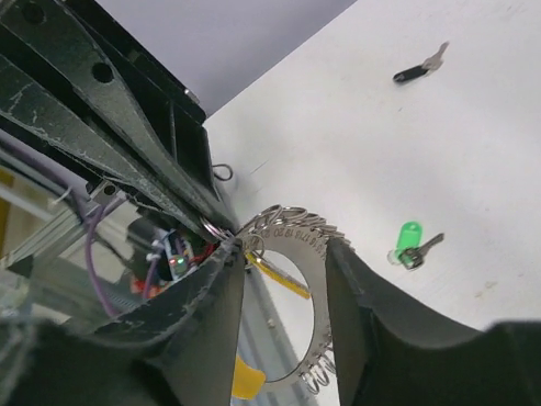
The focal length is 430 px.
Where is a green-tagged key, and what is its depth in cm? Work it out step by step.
Position in the image: (410, 232)
Edges: (396, 264), (417, 223)
Apparent size = sqrt((417 - 396)**2 + (264 - 223)**2) = 46 px
True size ~ 5.1 cm
Depth = focal length * true size / apparent size = 430 * 5.1 / 46 = 47.7 cm
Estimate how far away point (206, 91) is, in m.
0.836
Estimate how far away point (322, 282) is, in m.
0.190
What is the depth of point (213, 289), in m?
0.097
